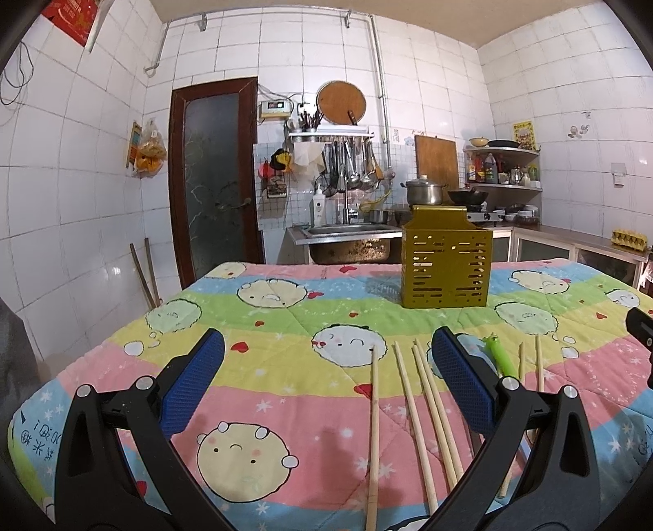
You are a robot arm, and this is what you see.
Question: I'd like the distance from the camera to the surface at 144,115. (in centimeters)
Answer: Estimated at 126.0 centimeters.

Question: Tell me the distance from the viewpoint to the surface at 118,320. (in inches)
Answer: 41.4 inches.

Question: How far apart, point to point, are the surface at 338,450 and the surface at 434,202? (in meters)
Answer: About 1.533 meters.

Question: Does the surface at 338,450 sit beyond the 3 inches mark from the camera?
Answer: yes

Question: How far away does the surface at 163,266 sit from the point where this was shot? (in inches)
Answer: About 61.0 inches.

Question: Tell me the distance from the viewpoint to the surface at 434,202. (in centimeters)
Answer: Close to 144.2 centimeters.

